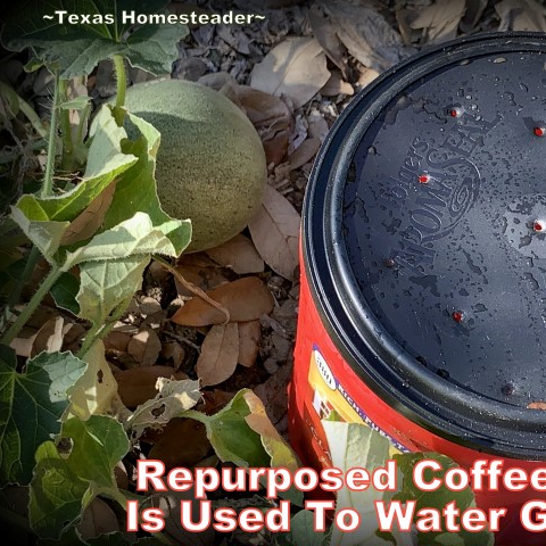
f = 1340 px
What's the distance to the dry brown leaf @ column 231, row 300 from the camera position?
That's 647 mm.
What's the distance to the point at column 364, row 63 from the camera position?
That's 717 mm.
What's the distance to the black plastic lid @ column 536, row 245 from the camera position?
That's 500 mm.
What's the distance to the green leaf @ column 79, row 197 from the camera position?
That's 533 mm.
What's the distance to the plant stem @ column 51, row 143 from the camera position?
That's 554 mm.
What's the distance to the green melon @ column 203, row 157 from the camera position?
That's 598 mm.
